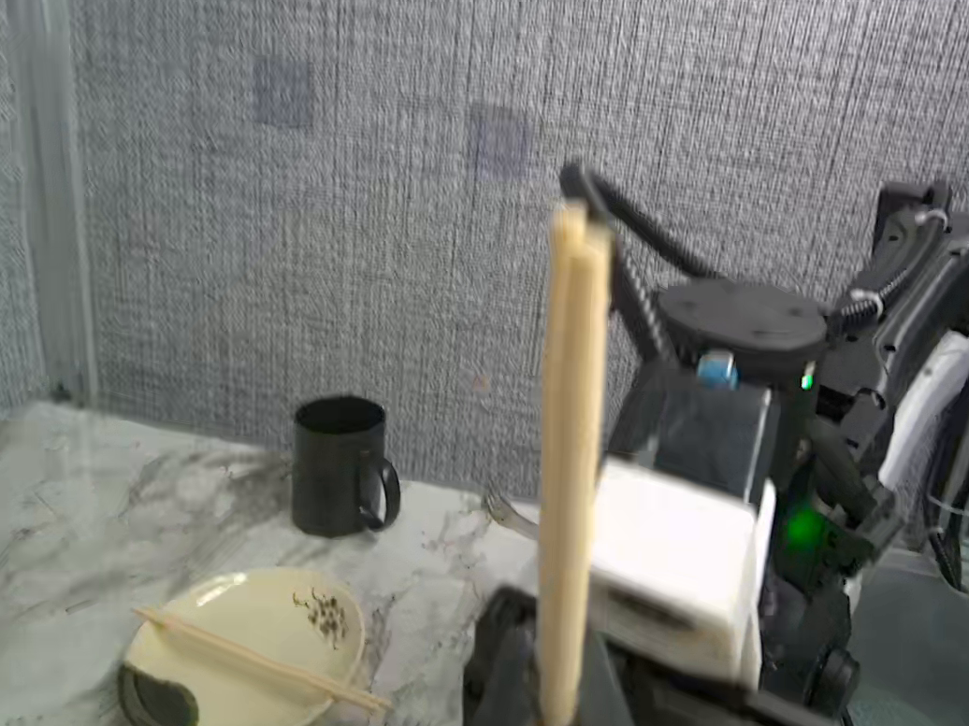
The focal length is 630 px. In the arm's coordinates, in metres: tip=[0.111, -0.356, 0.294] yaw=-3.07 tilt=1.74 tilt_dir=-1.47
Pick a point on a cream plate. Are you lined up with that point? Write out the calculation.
Cream plate: pixel (209, 707)
Where the gripper would land if lowered straight down: below the picture
Offset right in the picture: about -0.165 m
Offset up in the picture: about 0.222 m
Picture right, in the arm's axes = (cos(yaw), sin(yaw)) = (cos(-3.07), sin(-3.07)) = (-0.997, -0.072)
Picture up, in the arm's axes = (-sin(yaw), cos(yaw)) = (0.072, -0.997)
Move = offset right * picture right + offset up * picture up = -0.165 * (-0.997, -0.072) + 0.222 * (0.072, -0.997) = (0.180, -0.209) m
New position = tip + move = (0.111, -0.356) + (0.180, -0.209) = (0.291, -0.565) m
Length of the move = sqrt(0.180^2 + (-0.209)^2) = 0.276 m
Lined up (within 0.02 m)? 0.276 >= 0.02, so no
